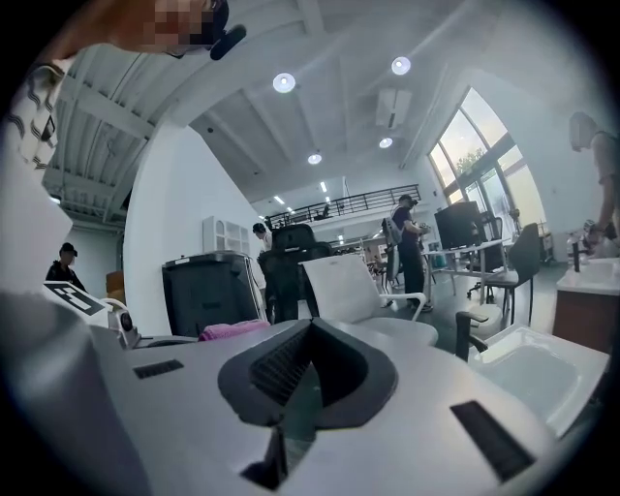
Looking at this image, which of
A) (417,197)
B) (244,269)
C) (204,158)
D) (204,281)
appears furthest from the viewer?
(417,197)

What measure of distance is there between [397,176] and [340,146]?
9.027 ft

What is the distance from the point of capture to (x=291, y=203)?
6497 millimetres

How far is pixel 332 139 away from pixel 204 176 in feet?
15.358

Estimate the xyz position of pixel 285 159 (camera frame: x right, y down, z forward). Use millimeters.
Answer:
(-1029, -3565, 5362)

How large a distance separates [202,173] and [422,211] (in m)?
7.060

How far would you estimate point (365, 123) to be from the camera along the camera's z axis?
4027mm

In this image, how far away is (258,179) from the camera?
19.275 ft

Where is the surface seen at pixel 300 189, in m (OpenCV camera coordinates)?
(-0.433, -2.521, 6.096)

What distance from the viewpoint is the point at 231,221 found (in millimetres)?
2784

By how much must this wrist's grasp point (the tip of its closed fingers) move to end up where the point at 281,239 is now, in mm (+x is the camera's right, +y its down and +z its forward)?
(-188, -104, 854)

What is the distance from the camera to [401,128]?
3892mm

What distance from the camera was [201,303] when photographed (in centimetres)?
76.1

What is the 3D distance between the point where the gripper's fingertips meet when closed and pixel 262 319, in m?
1.235

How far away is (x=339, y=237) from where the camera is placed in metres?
6.232

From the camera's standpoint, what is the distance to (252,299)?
1.062 meters

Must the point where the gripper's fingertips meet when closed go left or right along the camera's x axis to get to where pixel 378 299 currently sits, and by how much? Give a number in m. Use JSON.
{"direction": "right", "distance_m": 0.445}

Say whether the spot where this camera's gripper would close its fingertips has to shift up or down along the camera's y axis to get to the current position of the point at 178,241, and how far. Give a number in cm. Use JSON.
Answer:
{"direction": "up", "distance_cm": 13.2}

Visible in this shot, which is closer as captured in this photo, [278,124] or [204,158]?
[204,158]

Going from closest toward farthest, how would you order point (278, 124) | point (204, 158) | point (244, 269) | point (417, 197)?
1. point (244, 269)
2. point (204, 158)
3. point (278, 124)
4. point (417, 197)

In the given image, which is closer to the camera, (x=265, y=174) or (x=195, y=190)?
(x=195, y=190)

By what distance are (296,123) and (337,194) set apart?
10.570ft

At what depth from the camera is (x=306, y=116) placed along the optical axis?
384.7cm

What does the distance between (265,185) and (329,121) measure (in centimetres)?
361.5

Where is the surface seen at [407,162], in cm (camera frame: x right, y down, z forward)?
(398.5, -352.0, 490.4)

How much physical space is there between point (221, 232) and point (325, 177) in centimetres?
494.2
